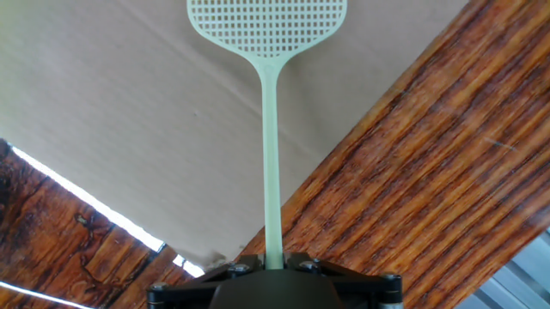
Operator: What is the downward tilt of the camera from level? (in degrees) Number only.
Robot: 70
